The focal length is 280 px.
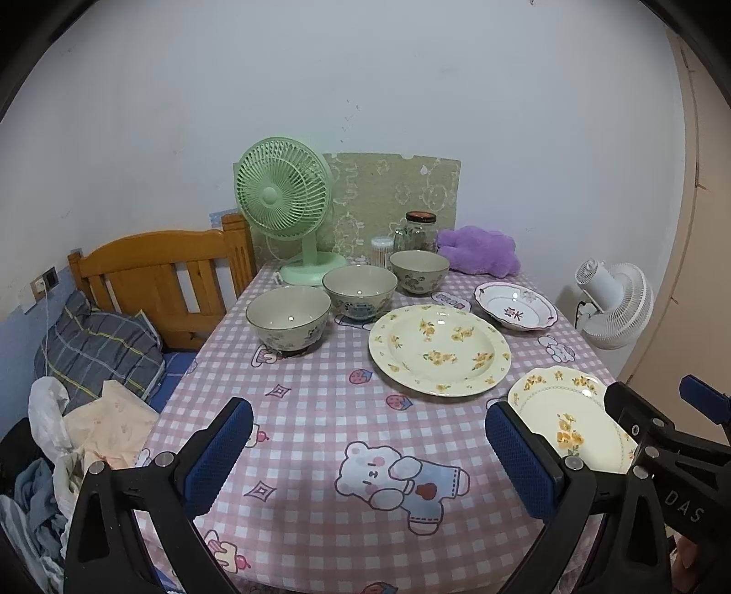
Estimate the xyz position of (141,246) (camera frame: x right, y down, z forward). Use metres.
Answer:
(-0.746, -0.238, 0.677)

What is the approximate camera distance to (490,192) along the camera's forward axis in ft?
2.122

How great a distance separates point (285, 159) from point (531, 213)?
66.3cm

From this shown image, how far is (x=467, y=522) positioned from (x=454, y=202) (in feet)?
2.280

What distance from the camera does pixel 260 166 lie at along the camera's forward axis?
16.99 inches

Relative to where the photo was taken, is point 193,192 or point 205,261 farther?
point 205,261

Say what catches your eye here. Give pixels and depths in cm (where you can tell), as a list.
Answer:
- scalloped yellow-flowered plate (569, 418): 28.5 cm
- glass jar (421, 231)
- purple plush (478, 250): 64.1 cm
- pink checked cloth (320, 411): 32.2 cm
- green fan (283, 201): 46.4 cm
- large round yellow-flowered plate (439, 350): 41.5 cm

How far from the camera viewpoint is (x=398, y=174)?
0.634m

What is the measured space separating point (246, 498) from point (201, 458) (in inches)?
8.52

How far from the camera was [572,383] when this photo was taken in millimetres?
316

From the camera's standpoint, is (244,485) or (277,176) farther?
(277,176)

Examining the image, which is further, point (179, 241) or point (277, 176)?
point (179, 241)

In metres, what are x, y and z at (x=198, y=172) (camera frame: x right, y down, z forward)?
(-0.473, -0.408, 0.601)

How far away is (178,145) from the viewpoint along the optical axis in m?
0.547

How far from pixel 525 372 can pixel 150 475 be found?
1.449ft

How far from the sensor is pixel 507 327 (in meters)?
0.473

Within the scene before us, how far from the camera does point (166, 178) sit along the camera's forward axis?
594 millimetres

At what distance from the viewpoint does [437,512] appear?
0.215 m
